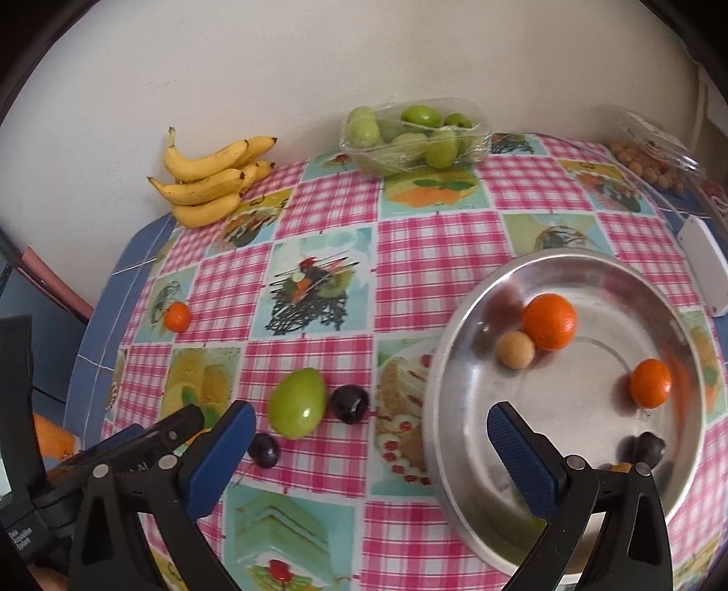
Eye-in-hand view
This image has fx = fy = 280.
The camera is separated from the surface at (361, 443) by seven inches.
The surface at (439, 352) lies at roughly six inches from the camera.
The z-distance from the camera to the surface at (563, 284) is seven inches.
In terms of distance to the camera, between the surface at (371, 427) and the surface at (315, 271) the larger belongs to the surface at (315, 271).
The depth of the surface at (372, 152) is ten inches.
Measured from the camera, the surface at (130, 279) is sixteen inches away.
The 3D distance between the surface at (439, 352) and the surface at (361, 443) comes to three inches.
